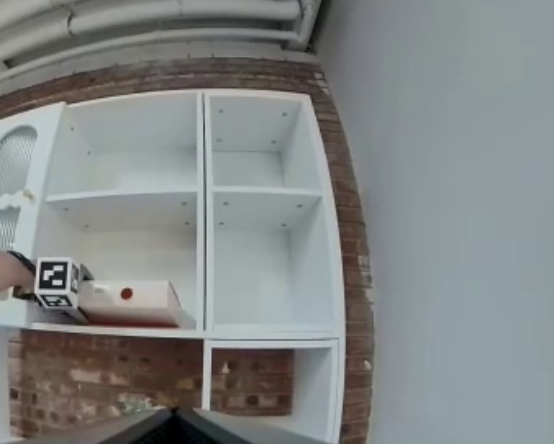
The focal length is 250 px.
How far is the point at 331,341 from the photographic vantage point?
50.0cm

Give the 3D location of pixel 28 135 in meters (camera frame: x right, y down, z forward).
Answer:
(-0.643, -0.303, 0.472)

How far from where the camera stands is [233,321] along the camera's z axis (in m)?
0.667

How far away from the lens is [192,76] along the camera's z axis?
1092 millimetres

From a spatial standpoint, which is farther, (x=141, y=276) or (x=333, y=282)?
(x=141, y=276)

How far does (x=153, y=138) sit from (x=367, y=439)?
1.275 metres

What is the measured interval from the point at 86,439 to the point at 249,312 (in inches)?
26.55

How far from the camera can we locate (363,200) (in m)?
1.026

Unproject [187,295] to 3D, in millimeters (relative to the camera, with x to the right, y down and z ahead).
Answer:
(-249, 208, 658)

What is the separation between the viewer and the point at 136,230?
677 mm

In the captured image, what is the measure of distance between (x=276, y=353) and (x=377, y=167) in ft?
2.369

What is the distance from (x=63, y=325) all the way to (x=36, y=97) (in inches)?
50.79

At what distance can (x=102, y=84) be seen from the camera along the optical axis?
0.976m

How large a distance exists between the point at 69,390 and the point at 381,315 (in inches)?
43.18

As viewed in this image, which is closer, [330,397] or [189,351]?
[330,397]

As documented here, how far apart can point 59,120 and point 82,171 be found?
0.175 meters

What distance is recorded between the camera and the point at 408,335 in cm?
70.6

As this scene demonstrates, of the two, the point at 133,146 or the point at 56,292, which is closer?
the point at 56,292

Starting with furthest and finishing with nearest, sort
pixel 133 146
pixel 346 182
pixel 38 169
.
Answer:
pixel 346 182
pixel 133 146
pixel 38 169

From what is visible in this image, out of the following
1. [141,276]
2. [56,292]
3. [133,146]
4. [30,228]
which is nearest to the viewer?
[56,292]

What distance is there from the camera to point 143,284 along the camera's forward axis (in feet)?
1.455

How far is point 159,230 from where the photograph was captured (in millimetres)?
701

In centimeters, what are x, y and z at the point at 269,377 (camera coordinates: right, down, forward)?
(0.6, 47.1, 68.4)
